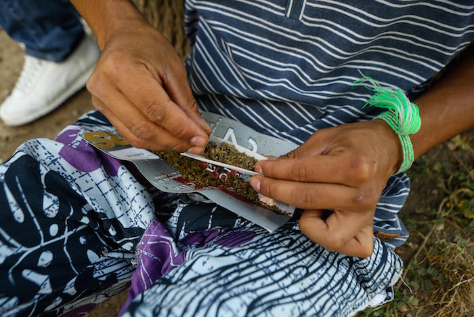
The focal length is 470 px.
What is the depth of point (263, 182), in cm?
47.1
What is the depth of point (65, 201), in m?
0.48
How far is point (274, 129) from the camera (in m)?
0.57
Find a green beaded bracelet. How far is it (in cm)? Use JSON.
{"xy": [395, 115], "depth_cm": 47.0}
